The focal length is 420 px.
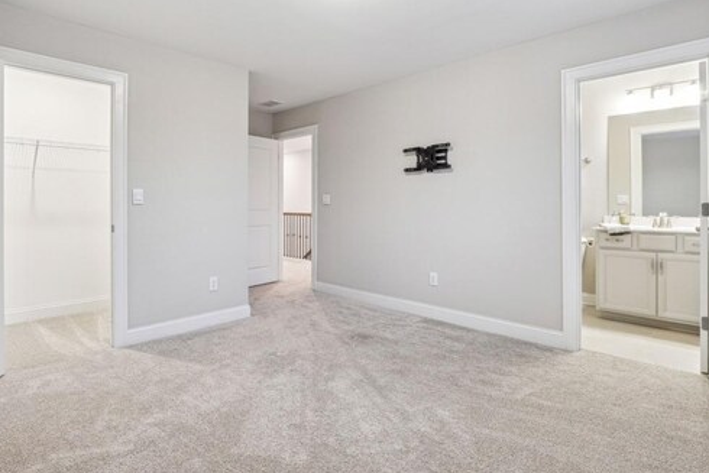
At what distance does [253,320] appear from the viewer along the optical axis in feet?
12.9

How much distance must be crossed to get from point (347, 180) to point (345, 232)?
24.3 inches

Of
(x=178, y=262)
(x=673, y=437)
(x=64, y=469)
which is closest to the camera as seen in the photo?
(x=64, y=469)

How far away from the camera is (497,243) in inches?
147

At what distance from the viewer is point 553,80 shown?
10.9ft

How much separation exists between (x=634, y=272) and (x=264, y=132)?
4.57m

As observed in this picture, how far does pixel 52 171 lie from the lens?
3830 millimetres

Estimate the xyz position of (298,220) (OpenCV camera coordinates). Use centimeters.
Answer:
(-116, -34, 843)

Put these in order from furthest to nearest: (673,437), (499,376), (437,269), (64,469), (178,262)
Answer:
(437,269) → (178,262) → (499,376) → (673,437) → (64,469)

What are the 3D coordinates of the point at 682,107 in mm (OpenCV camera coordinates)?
(3263, -1312, 4498)

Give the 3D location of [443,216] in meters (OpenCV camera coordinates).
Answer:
(0.82, -0.20, 4.08)

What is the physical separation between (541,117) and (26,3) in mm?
3758

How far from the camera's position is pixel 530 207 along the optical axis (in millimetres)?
3533

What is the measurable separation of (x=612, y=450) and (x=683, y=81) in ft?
13.0

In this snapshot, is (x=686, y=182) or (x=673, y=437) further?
(x=686, y=182)

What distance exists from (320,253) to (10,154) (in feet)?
11.1

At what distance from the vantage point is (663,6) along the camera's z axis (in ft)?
9.36

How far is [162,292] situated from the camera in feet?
11.1

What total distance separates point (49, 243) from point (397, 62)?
12.4ft

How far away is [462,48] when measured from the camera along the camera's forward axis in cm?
352

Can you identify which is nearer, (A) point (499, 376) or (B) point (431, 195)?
(A) point (499, 376)

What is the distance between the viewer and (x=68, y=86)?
152 inches

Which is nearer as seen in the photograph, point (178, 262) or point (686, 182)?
point (178, 262)
